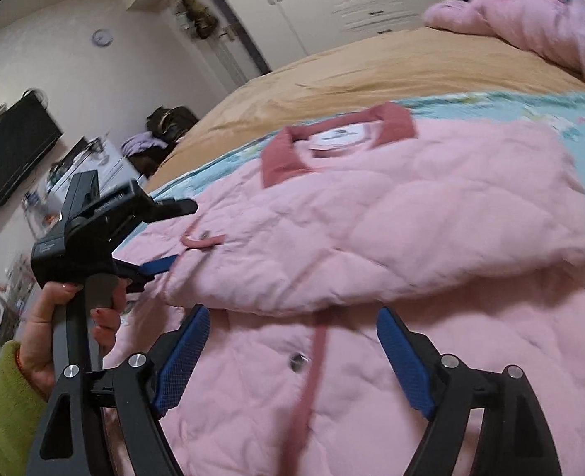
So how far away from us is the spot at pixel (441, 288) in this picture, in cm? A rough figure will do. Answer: The spot at pixel (441, 288) sits about 13 cm away.
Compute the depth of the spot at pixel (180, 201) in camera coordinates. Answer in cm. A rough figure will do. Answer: It's roughly 22 cm from the lens.
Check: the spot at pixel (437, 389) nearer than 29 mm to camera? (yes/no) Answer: No.
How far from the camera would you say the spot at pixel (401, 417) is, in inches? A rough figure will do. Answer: I'd estimate 4 in.
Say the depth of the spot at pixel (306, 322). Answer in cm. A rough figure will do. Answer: 19 cm.
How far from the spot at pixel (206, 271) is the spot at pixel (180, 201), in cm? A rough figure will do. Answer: It's about 7 cm.
